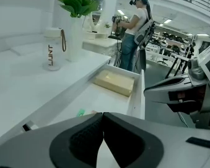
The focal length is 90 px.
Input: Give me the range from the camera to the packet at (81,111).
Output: Roughly 35.7 cm from the viewpoint.
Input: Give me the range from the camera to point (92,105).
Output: Roughly 40.7 cm from the viewpoint.
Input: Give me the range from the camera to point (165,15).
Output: Roughly 314.0 cm from the viewpoint.
